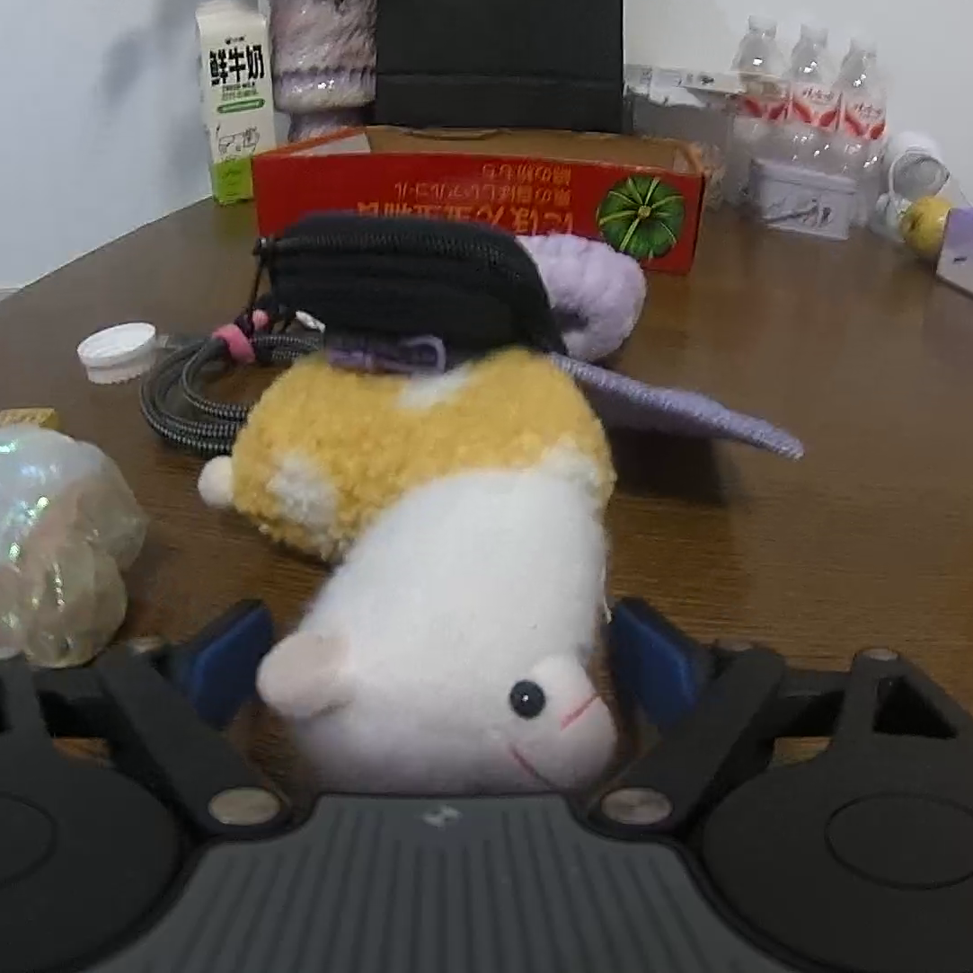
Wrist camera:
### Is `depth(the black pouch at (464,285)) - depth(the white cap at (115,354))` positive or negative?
negative

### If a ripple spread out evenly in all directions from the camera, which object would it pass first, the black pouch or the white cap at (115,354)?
the black pouch

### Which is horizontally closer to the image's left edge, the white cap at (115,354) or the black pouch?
the white cap

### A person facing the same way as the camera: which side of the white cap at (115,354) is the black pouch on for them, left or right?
right

